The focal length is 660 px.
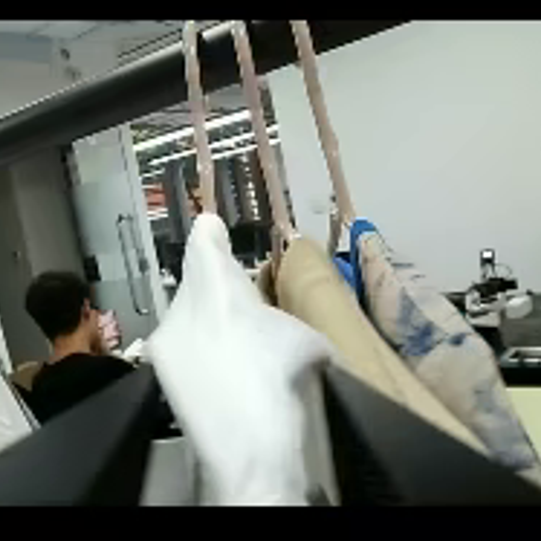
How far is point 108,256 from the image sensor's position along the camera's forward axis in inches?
199.32

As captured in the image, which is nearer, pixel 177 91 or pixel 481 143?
pixel 177 91

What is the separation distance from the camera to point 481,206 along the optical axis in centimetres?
292.7

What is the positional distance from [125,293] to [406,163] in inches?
106.26

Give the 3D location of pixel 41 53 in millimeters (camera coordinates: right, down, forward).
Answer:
(-1844, -1751, 5356)

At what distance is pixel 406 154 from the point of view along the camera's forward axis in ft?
9.930

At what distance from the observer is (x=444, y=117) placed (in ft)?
9.741

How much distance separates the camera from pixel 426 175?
9.841 feet

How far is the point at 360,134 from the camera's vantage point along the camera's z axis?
3.093 m

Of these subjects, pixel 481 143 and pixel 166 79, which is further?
pixel 481 143

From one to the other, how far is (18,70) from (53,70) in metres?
0.288

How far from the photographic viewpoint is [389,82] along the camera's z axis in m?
3.044

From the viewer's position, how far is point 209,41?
315 millimetres

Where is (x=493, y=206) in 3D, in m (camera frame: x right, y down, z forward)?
(0.952, -0.271, 2.910)

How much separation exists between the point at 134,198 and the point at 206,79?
15.766 ft

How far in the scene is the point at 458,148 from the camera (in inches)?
116.37

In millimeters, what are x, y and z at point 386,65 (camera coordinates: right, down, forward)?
(516, -919, 3046)

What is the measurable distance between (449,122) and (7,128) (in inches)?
108.41

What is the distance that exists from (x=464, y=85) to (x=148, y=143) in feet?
9.054

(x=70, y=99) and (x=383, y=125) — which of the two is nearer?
(x=70, y=99)

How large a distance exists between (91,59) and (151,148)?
1.193 meters
